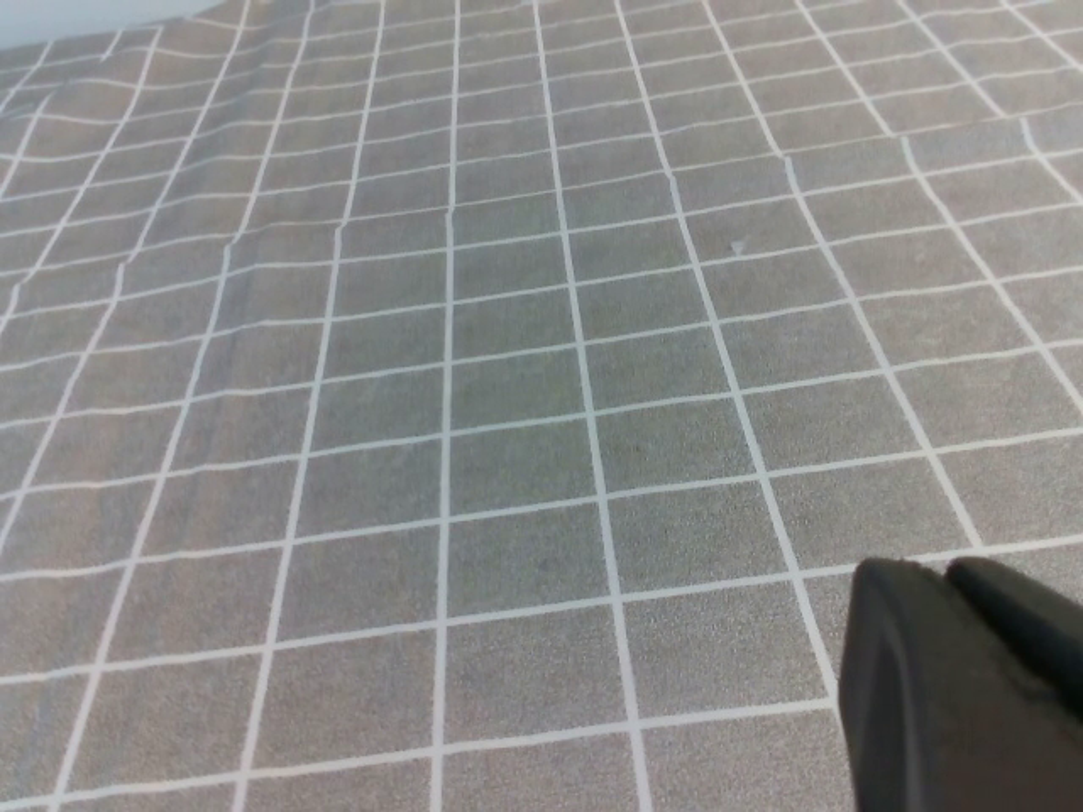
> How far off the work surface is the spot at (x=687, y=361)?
Around 0.0 centimeters.
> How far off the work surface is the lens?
Around 22.3 centimeters.
